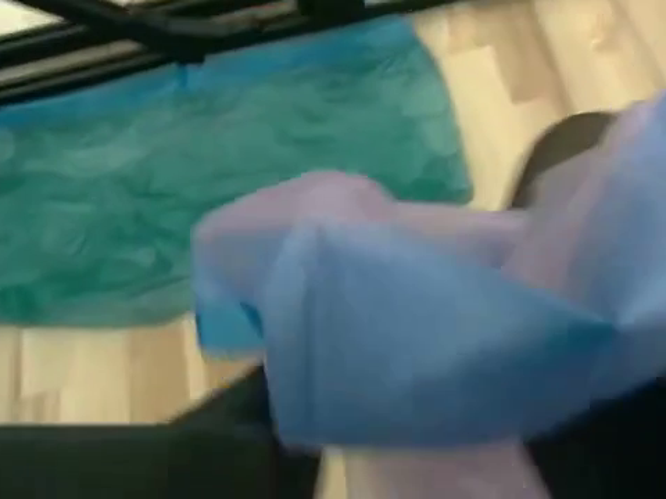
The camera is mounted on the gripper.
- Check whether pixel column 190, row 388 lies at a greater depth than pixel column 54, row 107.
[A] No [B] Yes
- [A]
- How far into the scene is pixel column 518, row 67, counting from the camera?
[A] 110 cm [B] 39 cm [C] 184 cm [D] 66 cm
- [B]
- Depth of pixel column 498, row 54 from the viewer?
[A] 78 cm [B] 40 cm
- [B]
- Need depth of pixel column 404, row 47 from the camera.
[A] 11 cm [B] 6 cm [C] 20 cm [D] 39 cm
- [D]
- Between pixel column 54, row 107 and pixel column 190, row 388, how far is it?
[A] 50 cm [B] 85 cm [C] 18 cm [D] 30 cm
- [D]
